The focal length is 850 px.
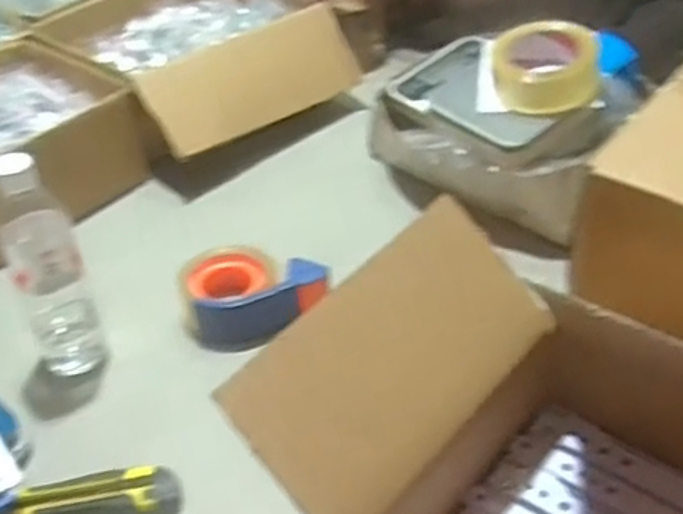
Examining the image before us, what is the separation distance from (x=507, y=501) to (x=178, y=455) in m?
0.291

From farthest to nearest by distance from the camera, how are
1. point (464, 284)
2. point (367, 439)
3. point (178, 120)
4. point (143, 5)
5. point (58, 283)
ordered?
1. point (143, 5)
2. point (178, 120)
3. point (58, 283)
4. point (464, 284)
5. point (367, 439)

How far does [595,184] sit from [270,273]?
40.3 cm

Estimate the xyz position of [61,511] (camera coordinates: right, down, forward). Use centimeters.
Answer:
(-23.2, 21.0, 68.4)

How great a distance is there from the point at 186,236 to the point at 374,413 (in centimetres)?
55.1

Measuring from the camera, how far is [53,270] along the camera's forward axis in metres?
0.739

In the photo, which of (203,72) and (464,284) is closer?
(464,284)

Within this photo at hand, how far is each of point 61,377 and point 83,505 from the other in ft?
0.584

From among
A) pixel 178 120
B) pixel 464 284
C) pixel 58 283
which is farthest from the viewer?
pixel 178 120

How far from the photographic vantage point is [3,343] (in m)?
0.857

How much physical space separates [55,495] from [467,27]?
0.991 meters

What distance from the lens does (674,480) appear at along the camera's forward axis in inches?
23.32

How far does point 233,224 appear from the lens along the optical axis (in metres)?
1.018

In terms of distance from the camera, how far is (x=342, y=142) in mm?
1103

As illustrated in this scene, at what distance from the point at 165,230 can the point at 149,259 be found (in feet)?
0.177

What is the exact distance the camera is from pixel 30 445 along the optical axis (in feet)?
2.448

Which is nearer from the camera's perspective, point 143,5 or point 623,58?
point 623,58

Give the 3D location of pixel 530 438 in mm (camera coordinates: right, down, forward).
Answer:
(138, 133, 629)

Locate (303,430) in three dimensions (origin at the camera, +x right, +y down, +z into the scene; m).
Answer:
(-0.021, 0.099, 0.479)

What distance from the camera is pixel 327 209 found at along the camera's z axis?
1041mm

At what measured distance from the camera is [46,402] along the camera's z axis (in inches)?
31.28

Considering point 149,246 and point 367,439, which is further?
point 149,246

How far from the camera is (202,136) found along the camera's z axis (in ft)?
3.509
